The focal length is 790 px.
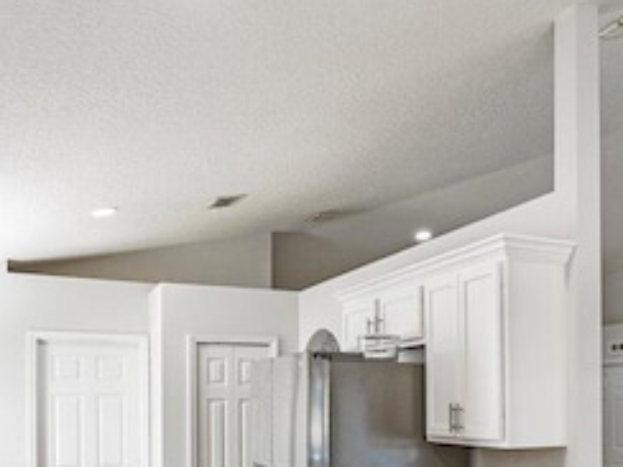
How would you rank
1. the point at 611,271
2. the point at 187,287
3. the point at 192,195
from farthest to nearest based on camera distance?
the point at 611,271, the point at 187,287, the point at 192,195

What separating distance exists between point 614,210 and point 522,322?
14.0 feet

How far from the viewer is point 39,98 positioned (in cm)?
303

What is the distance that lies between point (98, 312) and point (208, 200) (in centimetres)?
173

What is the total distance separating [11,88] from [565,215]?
7.05 ft

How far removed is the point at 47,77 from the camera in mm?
2878

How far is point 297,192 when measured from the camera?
5286 millimetres

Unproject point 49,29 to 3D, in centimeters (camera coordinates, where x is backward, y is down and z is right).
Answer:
(-255, -59, -76)

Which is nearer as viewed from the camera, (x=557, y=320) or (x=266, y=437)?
(x=557, y=320)

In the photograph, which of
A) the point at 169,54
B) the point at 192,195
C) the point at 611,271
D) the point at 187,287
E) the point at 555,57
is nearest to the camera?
the point at 169,54

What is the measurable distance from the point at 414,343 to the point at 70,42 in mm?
1988

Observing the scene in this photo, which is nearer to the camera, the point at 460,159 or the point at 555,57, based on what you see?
the point at 555,57

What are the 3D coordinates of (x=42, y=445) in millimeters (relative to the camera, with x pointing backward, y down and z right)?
(-5886, 1583, -1971)

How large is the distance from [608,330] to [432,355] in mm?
5423

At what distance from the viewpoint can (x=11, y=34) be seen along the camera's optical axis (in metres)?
2.54

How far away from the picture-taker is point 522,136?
15.5ft

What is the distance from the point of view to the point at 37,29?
99.7 inches

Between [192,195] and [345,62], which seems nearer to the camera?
[345,62]

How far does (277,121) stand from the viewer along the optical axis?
12.2 ft

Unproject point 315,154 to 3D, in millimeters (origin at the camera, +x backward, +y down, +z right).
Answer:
(-4380, -405, 37)

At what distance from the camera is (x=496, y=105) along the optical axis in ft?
13.5

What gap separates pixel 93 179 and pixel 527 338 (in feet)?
7.63

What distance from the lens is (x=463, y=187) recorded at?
6.17 m
